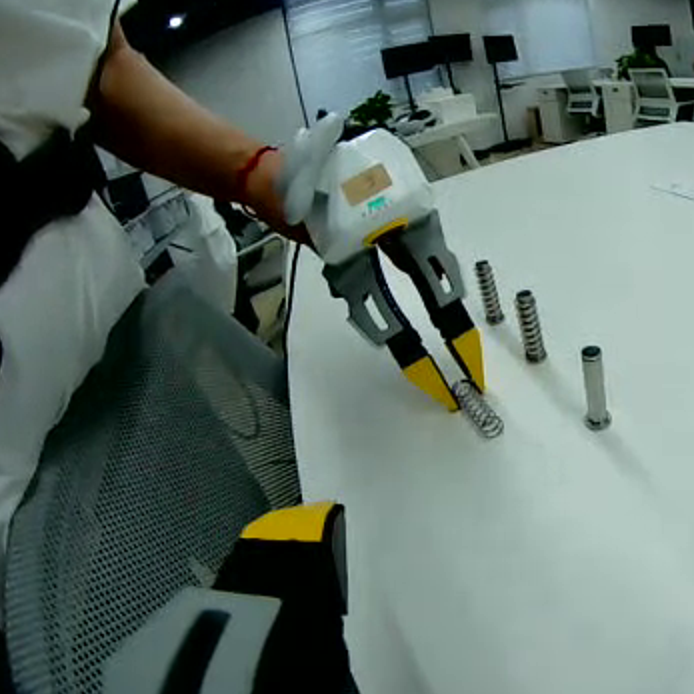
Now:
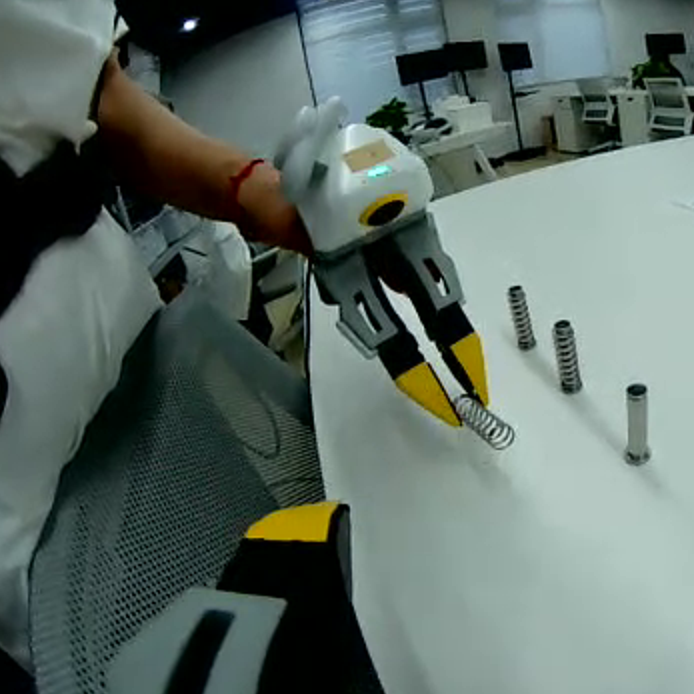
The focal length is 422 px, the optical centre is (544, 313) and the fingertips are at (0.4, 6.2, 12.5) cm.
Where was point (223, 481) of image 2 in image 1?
[204, 460]
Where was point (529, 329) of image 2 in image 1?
[496, 303]
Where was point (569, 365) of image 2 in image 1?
[532, 334]
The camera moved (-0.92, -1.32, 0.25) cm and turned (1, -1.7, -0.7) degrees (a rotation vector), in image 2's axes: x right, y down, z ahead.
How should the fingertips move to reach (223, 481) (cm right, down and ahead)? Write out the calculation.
In image 1: (204, 460)
Lens distortion: too large to triangulate
Estimated depth ≈ 22.3 cm
Right of the camera ≈ -23.4 cm
Down from the camera ≈ 12.2 cm
From the fingertips = (right, down, depth) - fingertips = (-23.4, 12.2, 22.3) - (0.4, 6.2, 12.5) = (-23.8, 6.0, 9.8) cm
Between the fingers? no
